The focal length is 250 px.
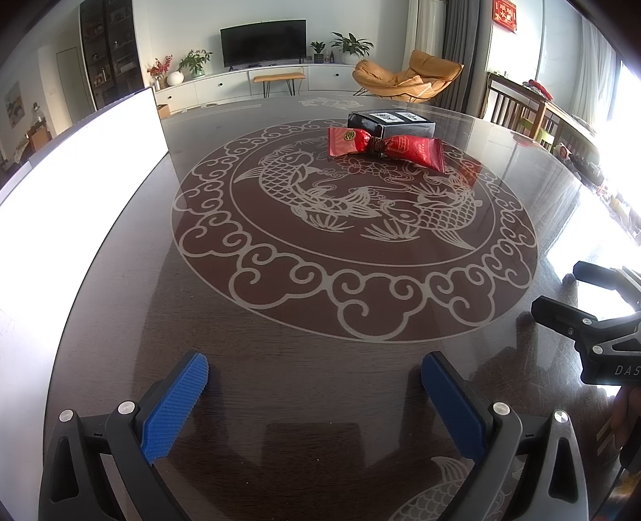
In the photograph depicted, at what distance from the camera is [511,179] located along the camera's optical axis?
0.242 meters

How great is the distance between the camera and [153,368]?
3.84 inches

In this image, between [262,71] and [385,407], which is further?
[262,71]

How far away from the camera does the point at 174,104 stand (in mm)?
2185

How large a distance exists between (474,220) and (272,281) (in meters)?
0.163

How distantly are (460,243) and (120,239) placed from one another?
26.0 cm

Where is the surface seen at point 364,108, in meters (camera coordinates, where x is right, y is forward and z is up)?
(0.075, 0.369, 0.257)

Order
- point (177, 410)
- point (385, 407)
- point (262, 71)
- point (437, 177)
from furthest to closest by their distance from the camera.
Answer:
point (262, 71) → point (437, 177) → point (385, 407) → point (177, 410)

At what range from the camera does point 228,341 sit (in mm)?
111

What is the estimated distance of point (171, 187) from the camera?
0.668 feet

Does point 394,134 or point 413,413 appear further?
point 394,134

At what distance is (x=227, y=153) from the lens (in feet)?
0.798

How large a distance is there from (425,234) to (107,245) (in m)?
0.247

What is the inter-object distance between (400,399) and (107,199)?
0.258 meters

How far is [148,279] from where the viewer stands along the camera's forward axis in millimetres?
134

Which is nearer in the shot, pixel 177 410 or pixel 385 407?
pixel 177 410

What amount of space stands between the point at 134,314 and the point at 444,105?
9.815 ft

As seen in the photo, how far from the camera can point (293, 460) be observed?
3.02 inches

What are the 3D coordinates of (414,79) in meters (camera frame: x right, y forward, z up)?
(0.630, 1.294, 1.224)

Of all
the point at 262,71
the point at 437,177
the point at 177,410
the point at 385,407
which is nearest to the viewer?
the point at 177,410

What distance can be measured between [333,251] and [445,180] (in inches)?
5.88

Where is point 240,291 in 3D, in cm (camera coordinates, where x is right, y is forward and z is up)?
(-4.3, 13.0, -1.6)

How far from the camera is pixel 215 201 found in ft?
0.605
